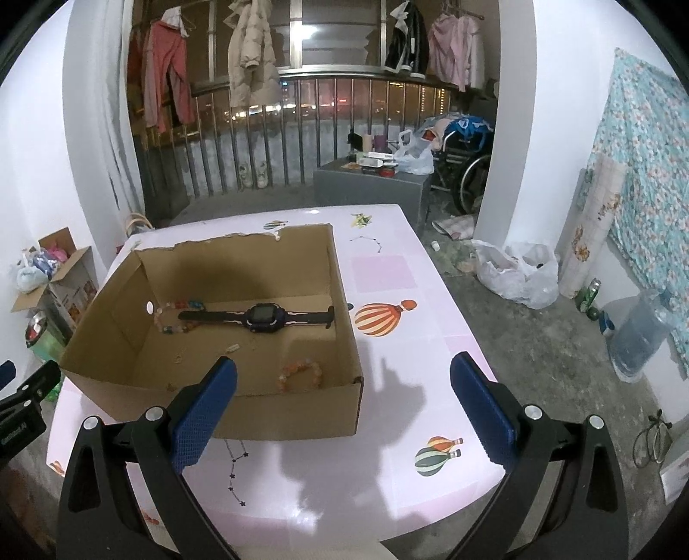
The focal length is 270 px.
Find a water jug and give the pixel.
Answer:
(637, 340)

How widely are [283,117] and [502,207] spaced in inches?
71.92

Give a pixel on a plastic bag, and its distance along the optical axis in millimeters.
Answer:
[517,272], 1016 millimeters

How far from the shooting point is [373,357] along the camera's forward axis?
0.303m

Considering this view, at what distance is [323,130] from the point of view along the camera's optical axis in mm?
1995

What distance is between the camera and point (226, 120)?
5.865 ft

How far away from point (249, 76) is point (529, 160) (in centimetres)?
167.9

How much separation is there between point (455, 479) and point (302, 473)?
0.146 meters

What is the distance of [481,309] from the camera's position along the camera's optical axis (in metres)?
1.023

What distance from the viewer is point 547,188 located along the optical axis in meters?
0.951

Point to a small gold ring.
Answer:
(178, 358)

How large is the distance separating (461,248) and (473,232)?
0.539ft

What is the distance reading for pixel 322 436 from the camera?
0.719ft

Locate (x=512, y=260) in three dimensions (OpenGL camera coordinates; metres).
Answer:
(0.790, 0.116, -1.047)

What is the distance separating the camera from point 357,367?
16.3cm

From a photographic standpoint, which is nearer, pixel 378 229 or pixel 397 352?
pixel 397 352

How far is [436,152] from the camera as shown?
1.418 meters

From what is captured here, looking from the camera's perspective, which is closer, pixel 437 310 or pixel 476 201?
pixel 437 310

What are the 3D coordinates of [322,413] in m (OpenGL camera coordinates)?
(-0.015, -0.095, -0.182)

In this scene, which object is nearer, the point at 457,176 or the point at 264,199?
the point at 457,176

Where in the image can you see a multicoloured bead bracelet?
(170, 321)

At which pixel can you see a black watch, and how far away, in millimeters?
(263, 318), 333 millimeters

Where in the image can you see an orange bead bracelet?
(302, 374)
